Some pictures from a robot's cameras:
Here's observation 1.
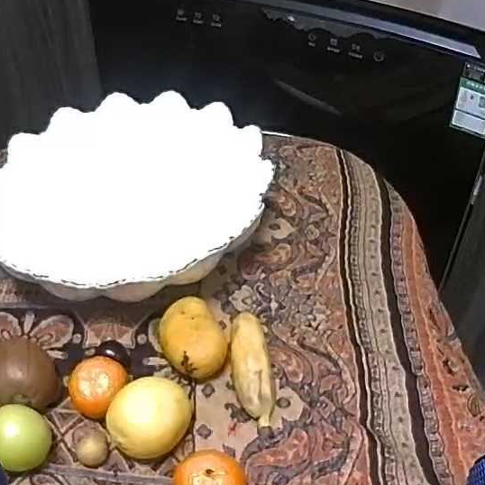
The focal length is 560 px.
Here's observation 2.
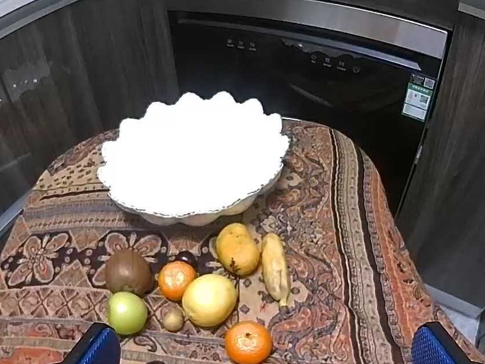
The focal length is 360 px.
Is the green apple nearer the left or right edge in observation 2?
left
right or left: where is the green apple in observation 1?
left
